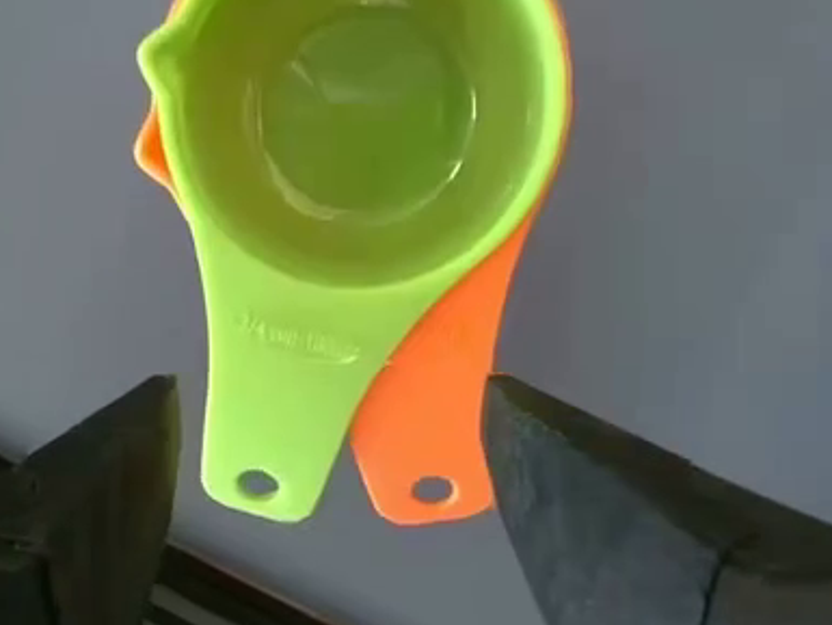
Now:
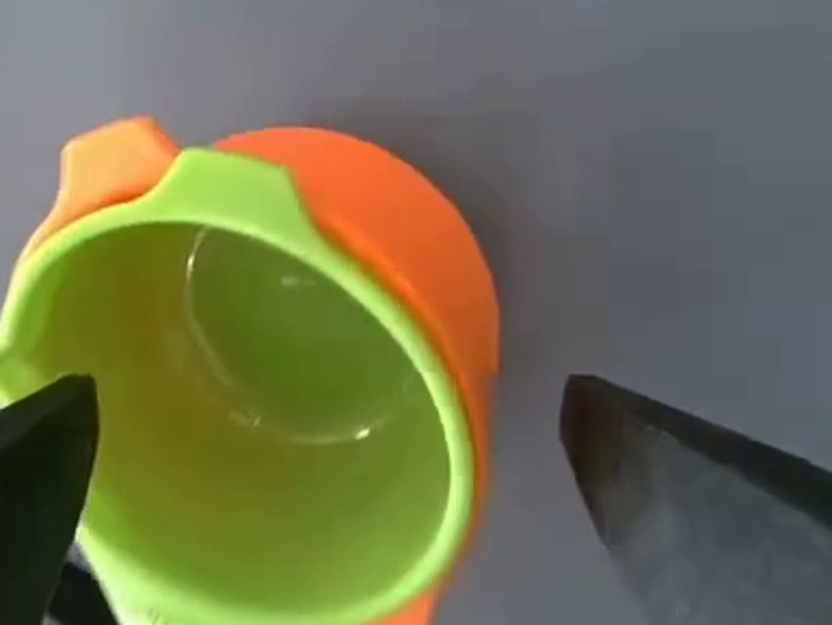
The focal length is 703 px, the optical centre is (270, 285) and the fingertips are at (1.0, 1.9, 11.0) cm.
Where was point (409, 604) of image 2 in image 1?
[503, 247]
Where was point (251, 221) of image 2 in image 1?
out of view
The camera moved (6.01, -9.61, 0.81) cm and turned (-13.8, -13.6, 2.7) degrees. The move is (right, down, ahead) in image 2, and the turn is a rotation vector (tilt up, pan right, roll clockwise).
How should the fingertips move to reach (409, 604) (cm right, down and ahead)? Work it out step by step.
In image 1: (503, 247)
Lens distortion: small
With the camera's turn undone = (503, 247) rotated by (13.8, 13.6, -2.7) degrees = (720, 37)
Parallax in y = 37 - 604 = -567 px
Pixels from centre = 37 - 285 = -248 px
Depth = (focal length · move down - pixels from centre · move ahead) / parallax = (703 · (-9.61) - (-248) · 0.81) / (-567) = (-6755.83 - (-200.88)) / (-567) = -6554.95 / (-567) = 11.6 cm
Right of the camera = (x - centre x) · depth / focal length = (409 - 270) · 11.6 / 703 = 2.3 cm
Down from the camera = (y - centre y) · depth / focal length = (604 - 285) · 11.6 / 703 = 5.3 cm
Offset = (right, down, depth) - fingertips = (2.3, 5.3, 11.6) - (1.0, 1.9, 11.0) = (1.3, 3.4, 0.6) cm
Between the fingers? no
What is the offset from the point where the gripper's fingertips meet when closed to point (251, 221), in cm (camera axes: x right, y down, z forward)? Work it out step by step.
In image 1: out of view, so can't triangulate
Estimated depth ≈ 9.2 cm
Right of the camera = (x - centre x) · depth / focal length = (251 - 270) · 9.2 / 703 = -0.2 cm
Down from the camera = (y - centre y) · depth / focal length = (221 - 285) · 9.2 / 703 = -0.8 cm
Offset = (right, down, depth) - fingertips = (-0.2, -0.8, 9.2) - (1.0, 1.9, 11.0) = (-1.2, -2.7, -1.8) cm
Between the fingers? no
